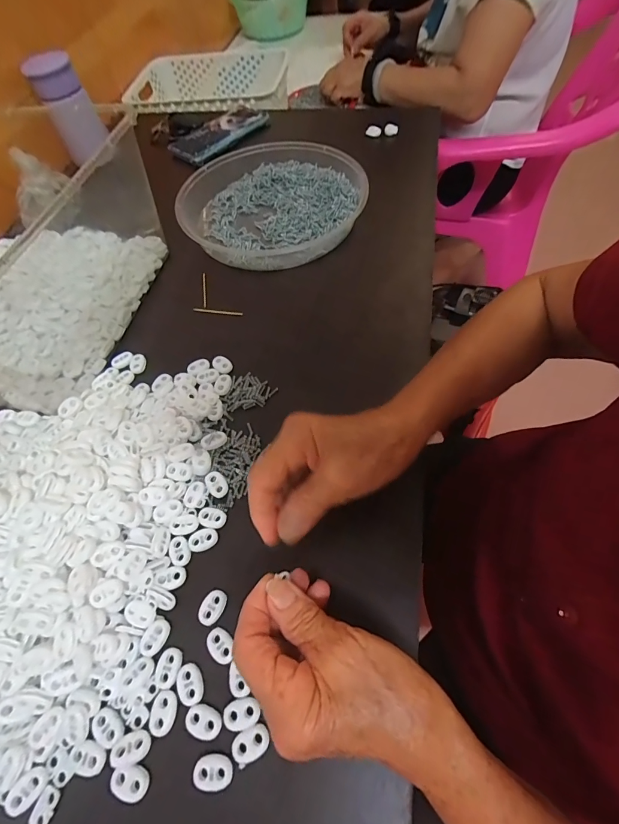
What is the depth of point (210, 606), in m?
0.256
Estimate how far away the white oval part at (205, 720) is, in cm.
22.6
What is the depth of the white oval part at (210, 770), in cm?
21.5
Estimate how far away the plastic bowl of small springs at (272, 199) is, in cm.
46.8
